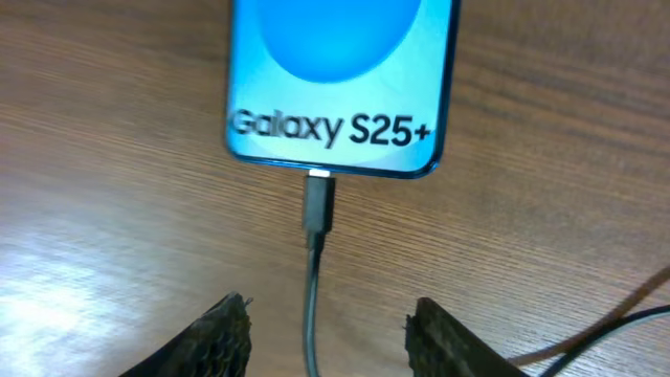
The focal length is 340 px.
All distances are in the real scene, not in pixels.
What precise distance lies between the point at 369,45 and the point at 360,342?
6.03 inches

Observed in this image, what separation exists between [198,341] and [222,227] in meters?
0.133

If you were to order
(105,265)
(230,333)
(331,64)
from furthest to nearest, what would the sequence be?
(105,265) > (331,64) > (230,333)

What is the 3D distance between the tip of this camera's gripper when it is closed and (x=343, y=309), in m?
0.097

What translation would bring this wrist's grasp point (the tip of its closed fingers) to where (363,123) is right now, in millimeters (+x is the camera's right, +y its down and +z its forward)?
(10, -55, 9)

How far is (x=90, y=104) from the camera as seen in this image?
199 millimetres

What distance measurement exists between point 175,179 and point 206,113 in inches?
1.65

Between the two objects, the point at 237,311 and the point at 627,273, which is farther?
the point at 627,273

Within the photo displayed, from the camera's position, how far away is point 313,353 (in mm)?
188

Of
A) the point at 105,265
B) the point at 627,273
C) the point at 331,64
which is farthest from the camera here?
the point at 105,265

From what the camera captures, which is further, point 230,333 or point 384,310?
point 384,310

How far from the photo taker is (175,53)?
195mm

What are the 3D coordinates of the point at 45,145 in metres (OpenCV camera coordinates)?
(-0.172, -0.026, 0.202)

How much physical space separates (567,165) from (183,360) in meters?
0.195

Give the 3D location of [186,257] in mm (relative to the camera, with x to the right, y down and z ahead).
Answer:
(-83, 40, 195)

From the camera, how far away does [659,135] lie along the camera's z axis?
6.80 inches

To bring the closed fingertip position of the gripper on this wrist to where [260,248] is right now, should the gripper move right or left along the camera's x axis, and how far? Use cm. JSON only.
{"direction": "left", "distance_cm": 4.0}

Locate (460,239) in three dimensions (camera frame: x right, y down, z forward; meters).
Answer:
(0.068, 0.028, 0.181)

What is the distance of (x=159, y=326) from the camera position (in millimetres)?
196

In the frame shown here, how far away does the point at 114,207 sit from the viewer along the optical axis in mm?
198

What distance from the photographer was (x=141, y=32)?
0.196m

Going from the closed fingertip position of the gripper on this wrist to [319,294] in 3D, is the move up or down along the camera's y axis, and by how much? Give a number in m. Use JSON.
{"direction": "down", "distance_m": 0.024}

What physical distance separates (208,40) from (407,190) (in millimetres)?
140

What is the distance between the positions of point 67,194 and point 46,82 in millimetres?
69

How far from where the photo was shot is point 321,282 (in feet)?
0.616

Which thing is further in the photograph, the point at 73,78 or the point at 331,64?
the point at 73,78

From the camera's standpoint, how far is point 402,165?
10.2 cm
